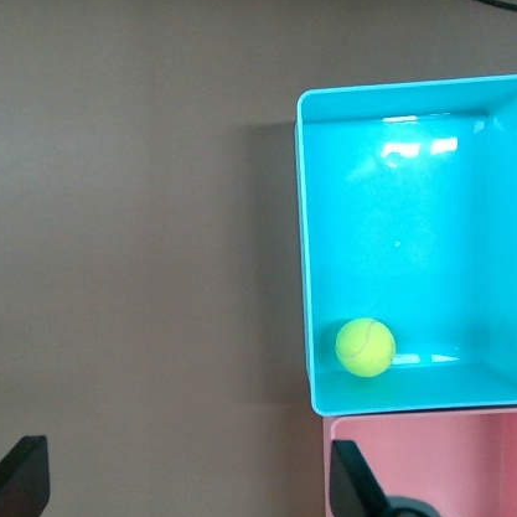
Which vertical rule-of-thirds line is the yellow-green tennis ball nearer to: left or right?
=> right
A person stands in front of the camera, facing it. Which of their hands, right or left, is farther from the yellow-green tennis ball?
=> right
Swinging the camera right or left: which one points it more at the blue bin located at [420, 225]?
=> right
